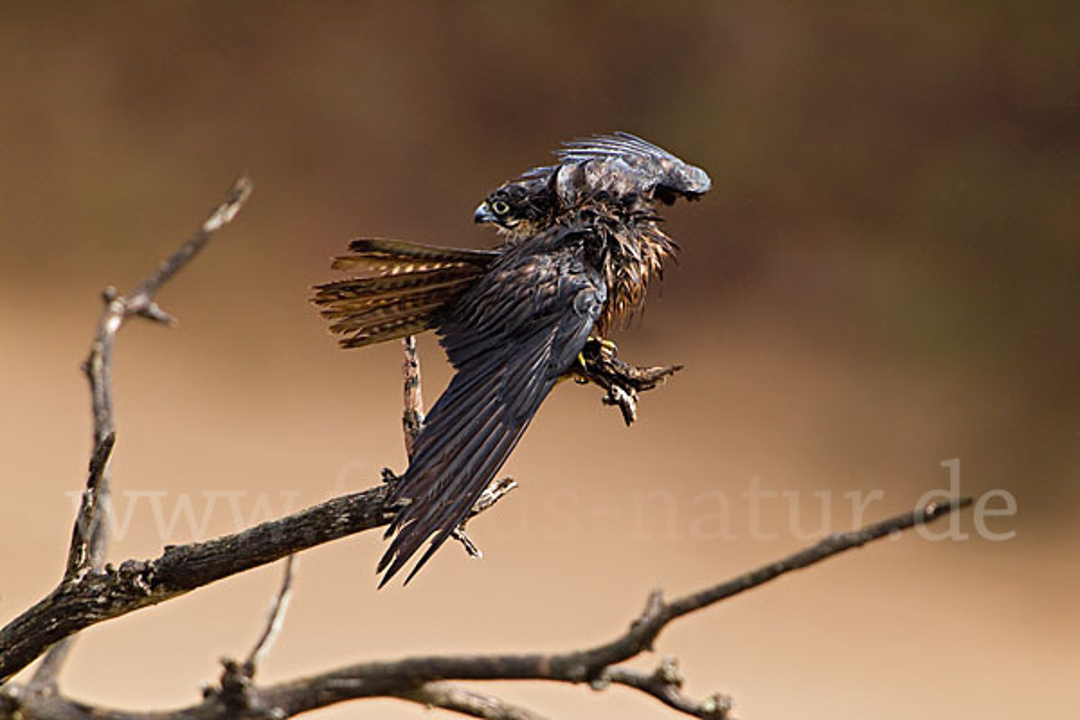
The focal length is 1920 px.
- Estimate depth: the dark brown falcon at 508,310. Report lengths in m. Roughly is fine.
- 1.41 m
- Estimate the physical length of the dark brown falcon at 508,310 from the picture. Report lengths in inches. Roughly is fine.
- 15 in
